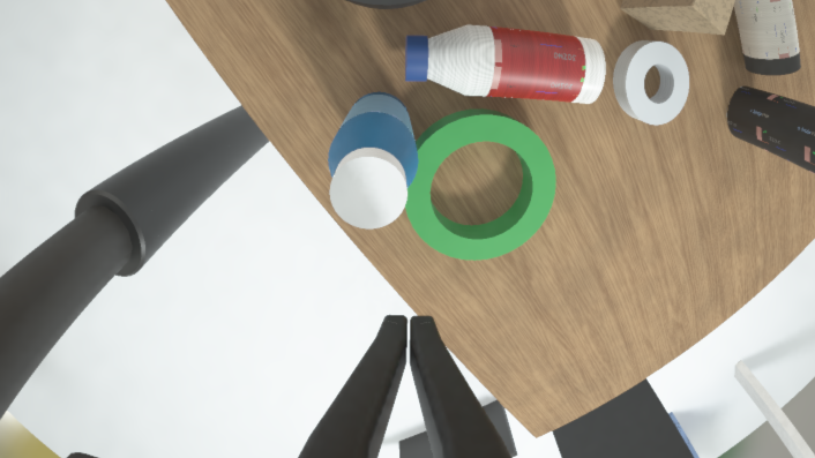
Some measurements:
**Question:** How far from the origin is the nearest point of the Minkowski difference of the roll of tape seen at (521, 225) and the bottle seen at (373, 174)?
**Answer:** 0.008 m.

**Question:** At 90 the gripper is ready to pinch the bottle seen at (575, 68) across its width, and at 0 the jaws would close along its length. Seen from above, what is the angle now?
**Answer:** 0°.

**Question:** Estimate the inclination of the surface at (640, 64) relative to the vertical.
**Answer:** 90°.

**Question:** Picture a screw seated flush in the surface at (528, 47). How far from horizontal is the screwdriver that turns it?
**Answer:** 61°.

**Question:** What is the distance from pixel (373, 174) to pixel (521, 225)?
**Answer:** 0.174 m.

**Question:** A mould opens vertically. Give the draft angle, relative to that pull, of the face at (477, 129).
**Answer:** 90°.

